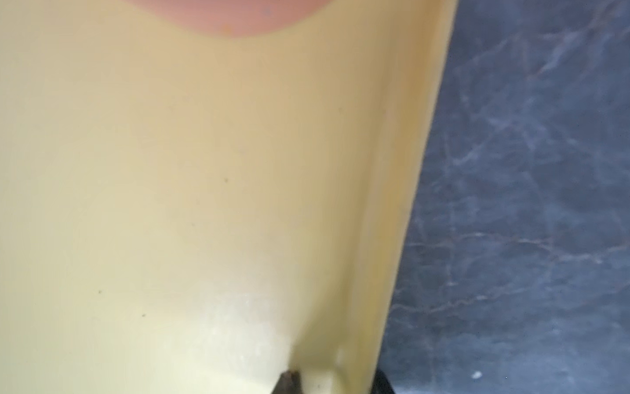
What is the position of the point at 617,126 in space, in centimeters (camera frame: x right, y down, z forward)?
(7.4, -1.6, 6.9)

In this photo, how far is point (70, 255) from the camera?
0.297 ft

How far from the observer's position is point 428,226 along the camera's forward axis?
3.15 inches

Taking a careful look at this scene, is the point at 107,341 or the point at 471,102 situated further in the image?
the point at 107,341

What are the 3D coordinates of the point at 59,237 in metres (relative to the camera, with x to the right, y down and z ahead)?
(-0.074, 0.011, 0.089)

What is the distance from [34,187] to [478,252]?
124 millimetres

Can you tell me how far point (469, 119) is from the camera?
7.4 centimetres

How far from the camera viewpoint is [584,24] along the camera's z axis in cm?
6.6

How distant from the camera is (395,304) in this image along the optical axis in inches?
3.38

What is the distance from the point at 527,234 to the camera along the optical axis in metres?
0.08

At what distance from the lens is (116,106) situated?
76mm

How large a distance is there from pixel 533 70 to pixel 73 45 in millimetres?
108

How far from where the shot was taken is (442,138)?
0.07 meters

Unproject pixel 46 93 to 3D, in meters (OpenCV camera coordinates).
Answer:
(-0.065, -0.023, 0.078)

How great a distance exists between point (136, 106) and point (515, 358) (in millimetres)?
124

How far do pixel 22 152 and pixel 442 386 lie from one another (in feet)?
0.45

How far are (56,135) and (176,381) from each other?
0.255ft

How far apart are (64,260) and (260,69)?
0.08m

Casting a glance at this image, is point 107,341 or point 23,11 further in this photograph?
point 107,341

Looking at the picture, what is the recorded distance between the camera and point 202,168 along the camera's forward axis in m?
0.08
